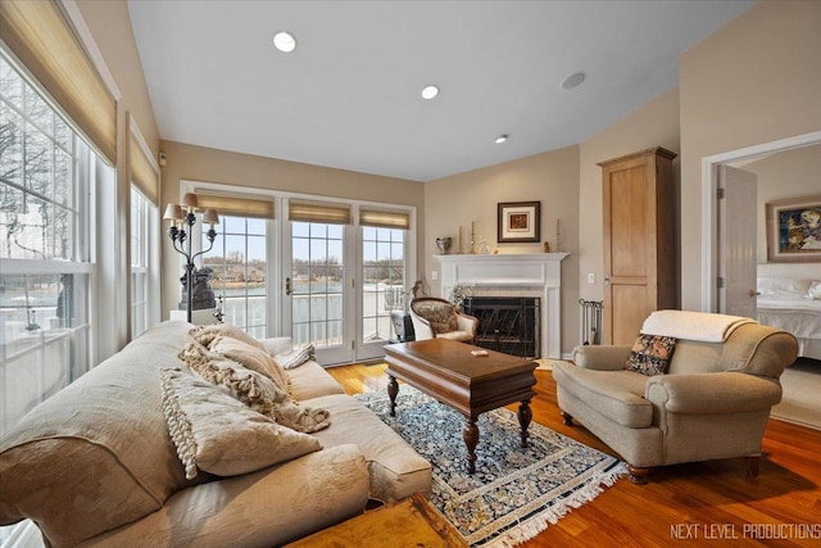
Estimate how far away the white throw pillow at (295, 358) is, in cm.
265.8
